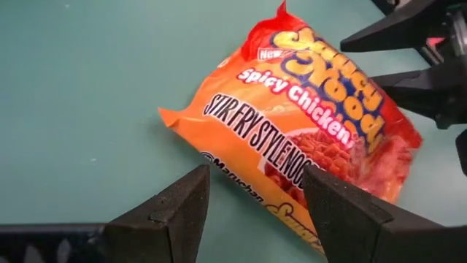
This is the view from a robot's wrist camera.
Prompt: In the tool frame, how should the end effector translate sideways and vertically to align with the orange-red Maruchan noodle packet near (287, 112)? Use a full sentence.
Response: To center the orange-red Maruchan noodle packet near (287, 112) on the tool axis, the gripper moves 0.013m right and 0.028m up.

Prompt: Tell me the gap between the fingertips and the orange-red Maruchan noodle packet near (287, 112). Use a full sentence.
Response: The straight-line distance between the gripper tips and the orange-red Maruchan noodle packet near (287, 112) is 0.032m.

